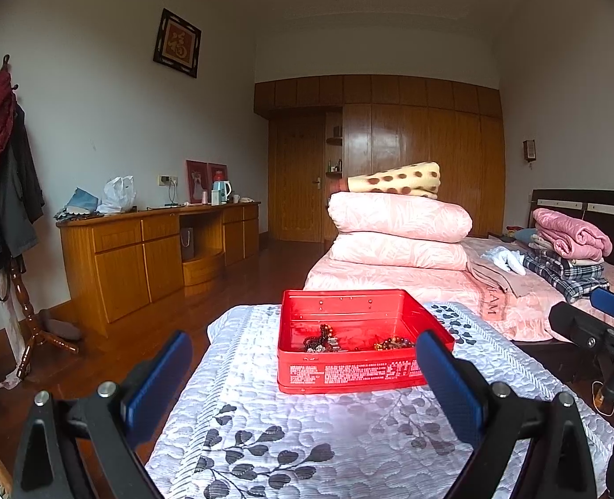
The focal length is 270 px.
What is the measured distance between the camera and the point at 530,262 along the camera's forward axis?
3.600ft

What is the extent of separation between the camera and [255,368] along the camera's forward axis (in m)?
0.379

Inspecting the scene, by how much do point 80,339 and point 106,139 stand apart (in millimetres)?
1415

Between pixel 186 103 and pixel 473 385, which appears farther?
pixel 186 103

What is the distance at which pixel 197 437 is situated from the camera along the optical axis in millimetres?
230

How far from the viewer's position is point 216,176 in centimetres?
296.0

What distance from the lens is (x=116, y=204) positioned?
136.9 cm

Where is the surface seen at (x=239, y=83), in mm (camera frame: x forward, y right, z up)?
(3245, -943, 2353)

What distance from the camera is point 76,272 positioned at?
1.219 meters

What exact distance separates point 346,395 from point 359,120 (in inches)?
146.02

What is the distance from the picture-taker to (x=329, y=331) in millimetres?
471

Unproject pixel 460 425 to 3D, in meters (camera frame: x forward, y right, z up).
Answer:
(0.063, 0.049, -0.056)

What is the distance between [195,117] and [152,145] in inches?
29.25

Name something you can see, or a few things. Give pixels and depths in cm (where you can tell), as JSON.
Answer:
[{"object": "open red tin", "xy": [348, 372], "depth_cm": 31.9}, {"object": "amber bead bracelet", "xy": [394, 343]}, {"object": "wooden sideboard", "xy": [157, 255], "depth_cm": 164.2}, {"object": "coat stand", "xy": [24, 296]}]

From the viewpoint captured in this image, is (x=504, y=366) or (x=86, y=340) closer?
(x=504, y=366)

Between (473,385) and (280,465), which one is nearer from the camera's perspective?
(473,385)

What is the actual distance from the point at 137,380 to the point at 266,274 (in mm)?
2611

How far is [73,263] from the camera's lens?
121.6cm
